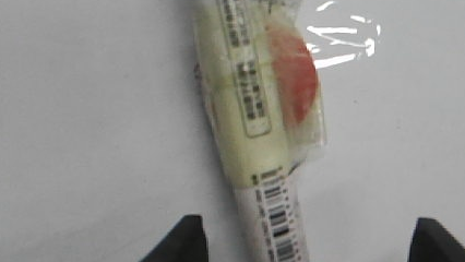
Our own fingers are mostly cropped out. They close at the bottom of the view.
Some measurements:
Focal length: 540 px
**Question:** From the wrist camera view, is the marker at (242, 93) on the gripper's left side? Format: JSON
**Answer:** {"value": true}

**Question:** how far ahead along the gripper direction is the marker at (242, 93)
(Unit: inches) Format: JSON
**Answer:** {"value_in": 0.7}

